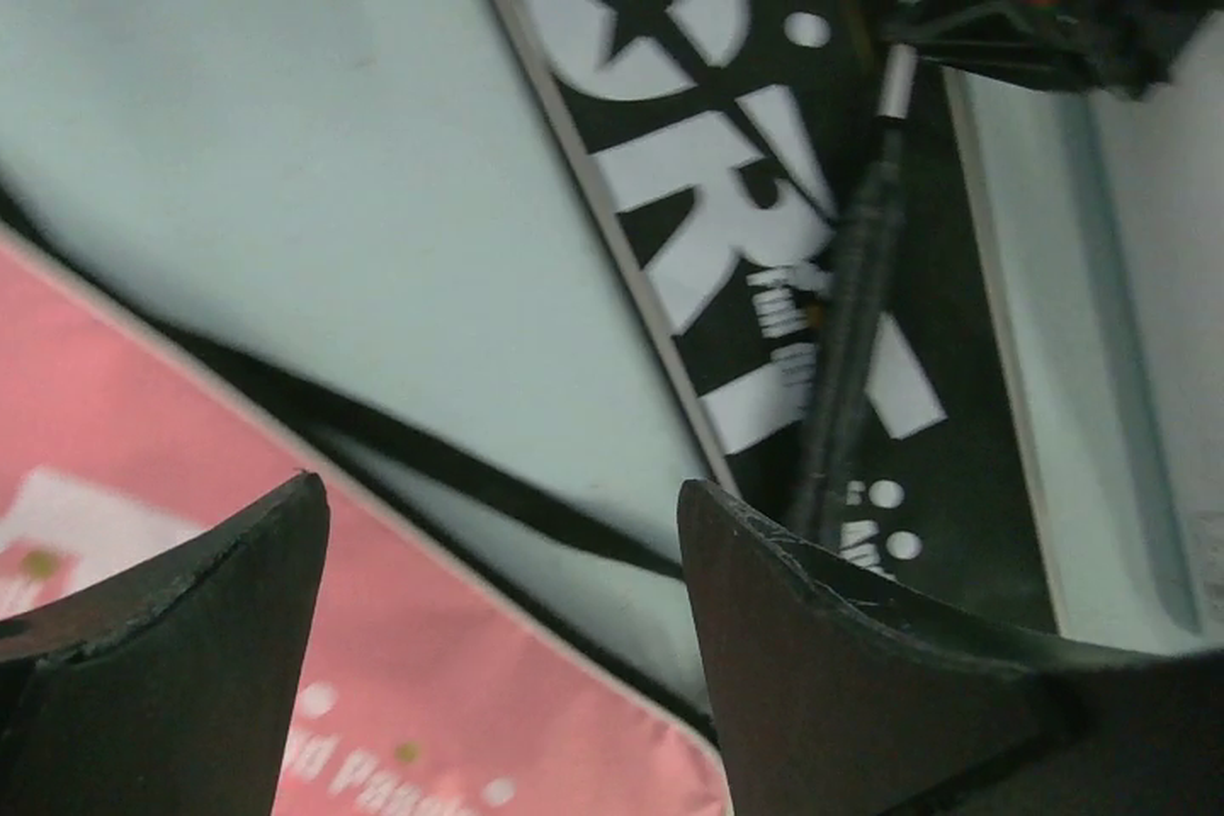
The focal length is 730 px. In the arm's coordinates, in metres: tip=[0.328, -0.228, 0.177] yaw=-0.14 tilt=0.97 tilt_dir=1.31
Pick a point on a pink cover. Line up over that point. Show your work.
Pink cover: pixel (14, 449)
Going straight down, the gripper lands at: (438, 481)
Error right in the image ≈ -0.153 m
Error up in the image ≈ 0.013 m
Image right, in the arm's axes = (cos(yaw), sin(yaw)) = (cos(-0.14), sin(-0.14)) = (0.990, -0.140)
Image up, in the arm's axes = (-sin(yaw), cos(yaw)) = (0.140, 0.990)
Move = error right × image right + error up × image up = -0.153 × (0.990, -0.140) + 0.013 × (0.140, 0.990) = (-0.150, 0.034) m
Target = tip + move = (0.328, -0.228) + (-0.150, 0.034) = (0.178, -0.194) m
Distance to move = √((-0.150)² + 0.034²) = 0.154 m
Lined up already (within 0.02 m)? 0.154 ≥ 0.02, so no
